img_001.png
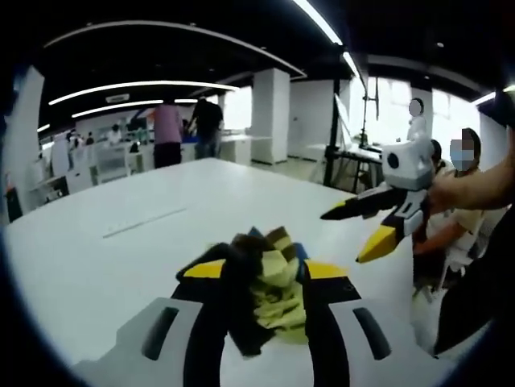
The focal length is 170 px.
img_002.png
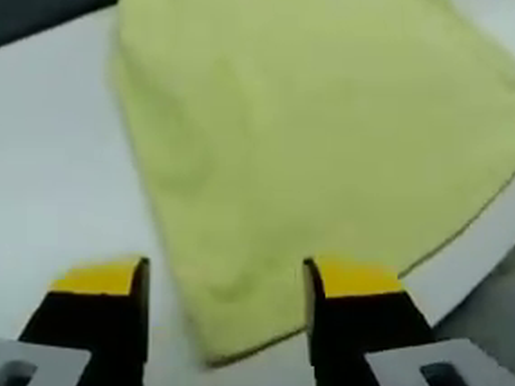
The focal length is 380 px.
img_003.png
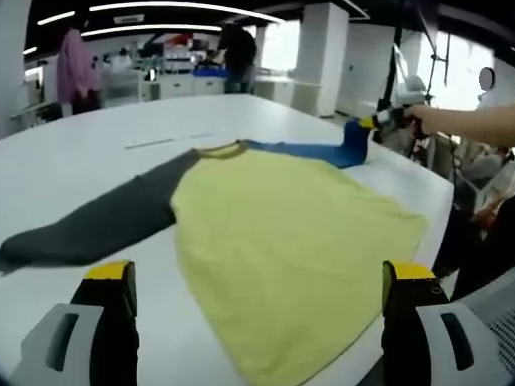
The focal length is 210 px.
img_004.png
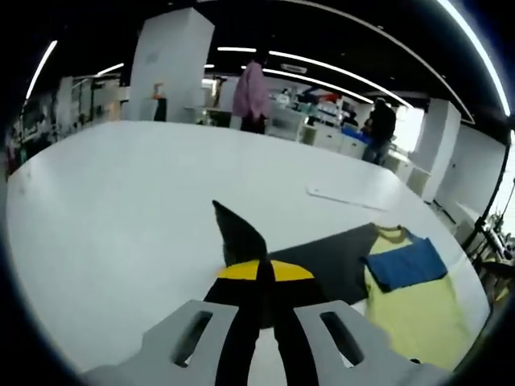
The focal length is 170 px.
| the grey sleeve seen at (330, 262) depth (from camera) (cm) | 25.1 |
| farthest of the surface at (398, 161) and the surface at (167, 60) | surface at (398, 161) |
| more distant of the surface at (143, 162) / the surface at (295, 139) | surface at (295, 139) |
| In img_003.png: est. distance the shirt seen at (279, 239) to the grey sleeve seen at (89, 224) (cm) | 26.0 |
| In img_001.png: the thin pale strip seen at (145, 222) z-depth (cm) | 36.1 |
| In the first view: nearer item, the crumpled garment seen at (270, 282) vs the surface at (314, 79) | crumpled garment seen at (270, 282) |
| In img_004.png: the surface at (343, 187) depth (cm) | 53.2 |
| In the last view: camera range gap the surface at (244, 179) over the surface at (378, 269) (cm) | 23.6 |
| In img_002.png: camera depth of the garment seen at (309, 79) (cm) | 23.6 |
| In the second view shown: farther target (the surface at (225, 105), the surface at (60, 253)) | surface at (225, 105) |
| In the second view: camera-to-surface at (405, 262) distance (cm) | 19.1 |
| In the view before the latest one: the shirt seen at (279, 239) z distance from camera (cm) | 25.8 |
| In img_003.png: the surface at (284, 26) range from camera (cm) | 419.7 |
